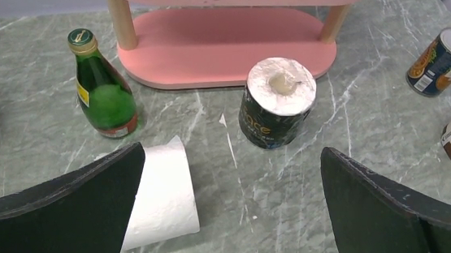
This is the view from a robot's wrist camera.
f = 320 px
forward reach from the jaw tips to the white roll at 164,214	0.05 m
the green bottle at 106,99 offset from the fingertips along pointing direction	0.19 m
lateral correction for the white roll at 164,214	left
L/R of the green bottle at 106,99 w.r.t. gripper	left
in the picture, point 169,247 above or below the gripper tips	below
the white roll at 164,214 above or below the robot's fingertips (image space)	below
